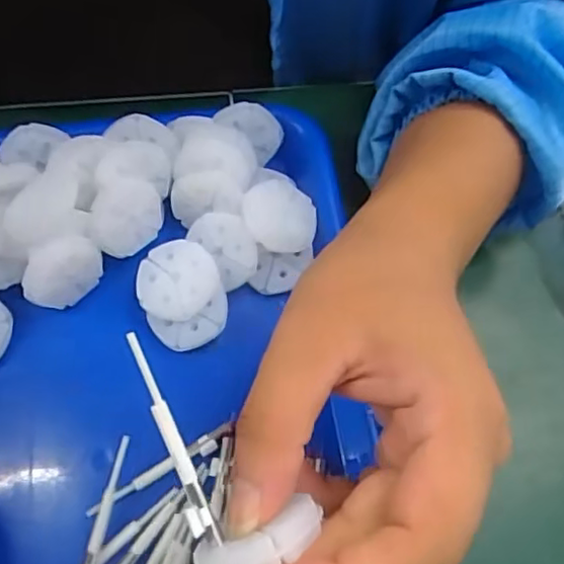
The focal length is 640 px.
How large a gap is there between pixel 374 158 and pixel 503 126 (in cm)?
6.7

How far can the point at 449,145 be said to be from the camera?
265 mm

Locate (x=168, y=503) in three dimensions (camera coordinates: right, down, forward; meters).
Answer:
(-0.049, 0.095, 0.276)

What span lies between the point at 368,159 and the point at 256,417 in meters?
0.174

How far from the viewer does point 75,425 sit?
0.293m

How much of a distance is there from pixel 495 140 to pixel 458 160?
2.6 cm

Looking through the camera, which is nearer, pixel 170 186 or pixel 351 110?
pixel 170 186

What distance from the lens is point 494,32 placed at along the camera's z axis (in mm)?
272

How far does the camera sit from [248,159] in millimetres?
309

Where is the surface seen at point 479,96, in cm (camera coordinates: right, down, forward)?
(8.6, -8.1, 27.8)

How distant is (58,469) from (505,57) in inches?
10.58

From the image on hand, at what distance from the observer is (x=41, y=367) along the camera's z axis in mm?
298

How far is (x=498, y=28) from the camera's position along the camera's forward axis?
0.272m

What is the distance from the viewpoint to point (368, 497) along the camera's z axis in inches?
7.57

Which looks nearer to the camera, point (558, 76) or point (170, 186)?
point (558, 76)

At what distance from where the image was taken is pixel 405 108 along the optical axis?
306 millimetres

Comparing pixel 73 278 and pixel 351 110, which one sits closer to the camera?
pixel 73 278

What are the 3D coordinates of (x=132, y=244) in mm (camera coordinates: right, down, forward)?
(-72, -18, 306)

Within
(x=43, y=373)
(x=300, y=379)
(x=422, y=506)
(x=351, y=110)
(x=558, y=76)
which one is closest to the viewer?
(x=422, y=506)

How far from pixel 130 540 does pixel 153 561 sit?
0.52 inches

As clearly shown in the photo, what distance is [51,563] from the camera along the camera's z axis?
0.268 meters

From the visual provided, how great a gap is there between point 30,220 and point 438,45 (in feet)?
0.664

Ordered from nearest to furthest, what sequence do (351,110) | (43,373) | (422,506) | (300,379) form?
(422,506) → (300,379) → (43,373) → (351,110)
